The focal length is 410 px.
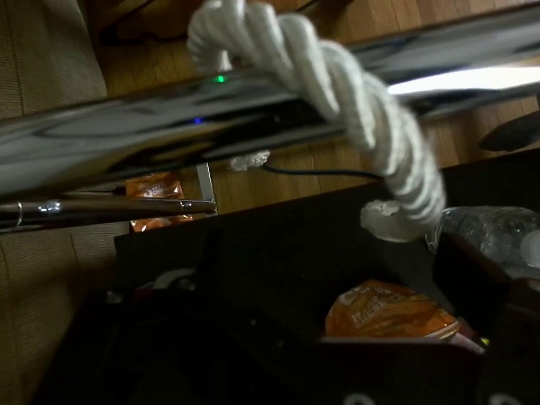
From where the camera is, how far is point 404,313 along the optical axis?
40.8 cm

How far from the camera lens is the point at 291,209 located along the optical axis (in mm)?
508

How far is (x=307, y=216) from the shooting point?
0.507 m

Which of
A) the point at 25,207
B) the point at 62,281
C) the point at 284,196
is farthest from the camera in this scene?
the point at 284,196

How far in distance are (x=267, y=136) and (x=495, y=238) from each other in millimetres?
314

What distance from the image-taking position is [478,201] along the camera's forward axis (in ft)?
1.647

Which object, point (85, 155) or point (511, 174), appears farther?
point (511, 174)

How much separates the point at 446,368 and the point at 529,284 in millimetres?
49

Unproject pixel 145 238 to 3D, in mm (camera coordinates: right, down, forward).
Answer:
(-155, 45, 509)

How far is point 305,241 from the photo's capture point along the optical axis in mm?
506

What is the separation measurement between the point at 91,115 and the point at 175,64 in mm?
937

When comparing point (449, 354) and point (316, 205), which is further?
point (316, 205)

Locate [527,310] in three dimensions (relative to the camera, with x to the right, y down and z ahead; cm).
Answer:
(6.3, 2.6, 10.3)

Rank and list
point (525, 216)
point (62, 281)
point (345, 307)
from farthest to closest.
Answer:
point (62, 281) > point (345, 307) > point (525, 216)

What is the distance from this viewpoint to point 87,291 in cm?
63.6

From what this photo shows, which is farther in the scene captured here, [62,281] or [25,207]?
[62,281]

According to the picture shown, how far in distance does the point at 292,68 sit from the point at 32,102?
0.580m

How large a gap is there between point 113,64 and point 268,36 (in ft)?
3.286

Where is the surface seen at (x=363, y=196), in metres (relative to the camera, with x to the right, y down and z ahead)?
(0.113, -0.008, 0.506)

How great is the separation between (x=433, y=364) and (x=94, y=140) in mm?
94

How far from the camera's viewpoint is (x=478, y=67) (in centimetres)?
10.1

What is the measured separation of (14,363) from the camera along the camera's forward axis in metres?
0.502

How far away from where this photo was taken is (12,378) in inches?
19.60
